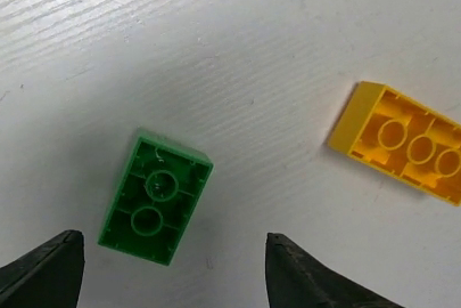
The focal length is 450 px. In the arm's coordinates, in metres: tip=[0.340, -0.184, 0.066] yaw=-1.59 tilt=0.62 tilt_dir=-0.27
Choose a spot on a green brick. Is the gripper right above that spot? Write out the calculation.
Green brick: at (165, 177)
Spot straight below the gripper: (161, 210)
Offset right in the picture ≈ 0.003 m
Offset up in the picture ≈ 0.013 m
Picture right, in the arm's axes = (cos(yaw), sin(yaw)) = (cos(-1.59), sin(-1.59)) = (-0.019, -1.000)
Picture up, in the arm's axes = (-sin(yaw), cos(yaw)) = (1.000, -0.019)
Move = offset right · picture right + offset up · picture up = 0.003 · (-0.019, -1.000) + 0.013 · (1.000, -0.019) = (0.013, -0.003) m
New position = tip + move = (0.340, -0.184) + (0.013, -0.003) = (0.353, -0.187) m
Distance to move = √(0.013² + (-0.003)²) = 0.013 m
Lined up (within 0.02 m)? 0.013 < 0.02, so yes
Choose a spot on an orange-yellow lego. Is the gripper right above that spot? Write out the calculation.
Orange-yellow lego: at (385, 130)
Spot straight below the gripper: (161, 210)
Offset right in the picture ≈ 0.095 m
Offset up in the picture ≈ 0.030 m
Picture right, in the arm's axes = (cos(yaw), sin(yaw)) = (cos(-1.59), sin(-1.59)) = (-0.019, -1.000)
Picture up, in the arm's axes = (-sin(yaw), cos(yaw)) = (1.000, -0.019)
Move = offset right · picture right + offset up · picture up = 0.095 · (-0.019, -1.000) + 0.030 · (1.000, -0.019) = (0.028, -0.096) m
New position = tip + move = (0.340, -0.184) + (0.028, -0.096) = (0.368, -0.280) m
Distance to move = √(0.028² + (-0.096)²) = 0.100 m
Lined up (within 0.02 m)? 0.100 ≥ 0.02, so no
